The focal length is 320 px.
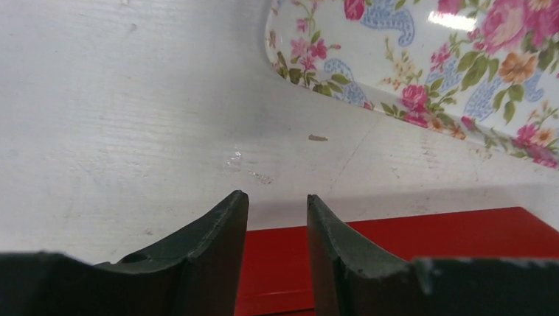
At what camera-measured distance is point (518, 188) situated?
0.797 ft

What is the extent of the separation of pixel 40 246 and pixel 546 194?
0.37m

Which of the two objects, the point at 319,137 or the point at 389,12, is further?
the point at 319,137

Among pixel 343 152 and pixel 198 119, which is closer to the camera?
pixel 198 119

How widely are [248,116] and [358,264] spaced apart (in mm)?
129

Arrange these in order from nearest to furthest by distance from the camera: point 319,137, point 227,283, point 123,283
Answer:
point 123,283 < point 227,283 < point 319,137

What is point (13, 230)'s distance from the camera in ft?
0.62

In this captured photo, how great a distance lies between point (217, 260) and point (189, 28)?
119mm

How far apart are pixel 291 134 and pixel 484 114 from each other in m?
0.13

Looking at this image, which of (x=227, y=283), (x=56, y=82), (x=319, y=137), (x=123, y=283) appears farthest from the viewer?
(x=319, y=137)

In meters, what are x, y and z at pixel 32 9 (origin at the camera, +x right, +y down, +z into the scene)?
(-0.111, -0.067, 0.146)

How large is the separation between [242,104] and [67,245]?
0.14 metres

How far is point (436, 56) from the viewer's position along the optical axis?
0.18 meters

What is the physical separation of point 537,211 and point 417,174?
0.421ft

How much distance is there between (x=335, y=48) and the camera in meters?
0.17

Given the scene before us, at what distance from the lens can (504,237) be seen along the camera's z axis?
0.21 meters

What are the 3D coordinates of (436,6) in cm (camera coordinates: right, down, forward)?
(8.5, -8.1, 17.0)

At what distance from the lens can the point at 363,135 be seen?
201 mm

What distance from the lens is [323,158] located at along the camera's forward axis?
0.20 metres

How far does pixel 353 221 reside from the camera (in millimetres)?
230

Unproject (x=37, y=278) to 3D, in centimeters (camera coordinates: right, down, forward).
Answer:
(-2.4, 1.2, 3.2)

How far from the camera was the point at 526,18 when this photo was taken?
180mm
